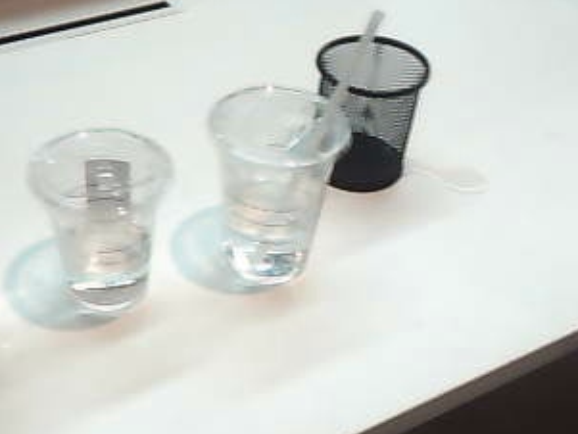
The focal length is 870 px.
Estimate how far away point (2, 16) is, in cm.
94.5
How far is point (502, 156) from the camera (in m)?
0.781
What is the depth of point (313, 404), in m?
0.572
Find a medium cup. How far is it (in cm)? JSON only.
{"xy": [98, 179], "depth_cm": 57.8}
